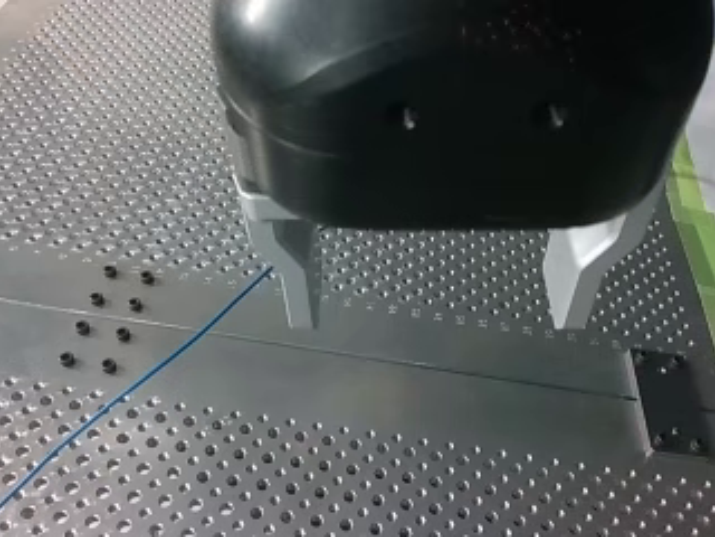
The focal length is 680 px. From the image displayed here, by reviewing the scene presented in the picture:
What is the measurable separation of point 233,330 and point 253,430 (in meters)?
0.09

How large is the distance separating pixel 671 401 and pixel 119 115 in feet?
1.95

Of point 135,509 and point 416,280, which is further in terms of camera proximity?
point 416,280

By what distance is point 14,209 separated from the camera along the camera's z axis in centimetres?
60.8

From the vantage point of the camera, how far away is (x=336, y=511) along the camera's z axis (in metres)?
0.46

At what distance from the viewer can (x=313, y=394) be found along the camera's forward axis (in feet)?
1.69

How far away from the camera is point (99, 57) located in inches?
30.88

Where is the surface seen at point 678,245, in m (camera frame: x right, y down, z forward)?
(0.331, -0.024, 0.692)

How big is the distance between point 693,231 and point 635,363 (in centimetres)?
21.8

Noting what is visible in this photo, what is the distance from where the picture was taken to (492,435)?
20.13 inches

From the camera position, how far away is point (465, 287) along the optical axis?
61.3 cm

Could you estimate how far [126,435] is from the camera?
1.556ft

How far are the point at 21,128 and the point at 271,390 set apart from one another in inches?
15.21

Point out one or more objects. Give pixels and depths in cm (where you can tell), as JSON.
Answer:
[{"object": "blue cable", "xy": [128, 392]}, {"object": "plain metal strip", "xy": [405, 370], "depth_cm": 54.2}]

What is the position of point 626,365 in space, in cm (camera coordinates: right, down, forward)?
(23.1, 8.3, 57.3)

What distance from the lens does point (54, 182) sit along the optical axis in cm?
63.8

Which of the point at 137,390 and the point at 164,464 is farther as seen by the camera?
the point at 137,390

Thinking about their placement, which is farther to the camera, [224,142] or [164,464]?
[224,142]
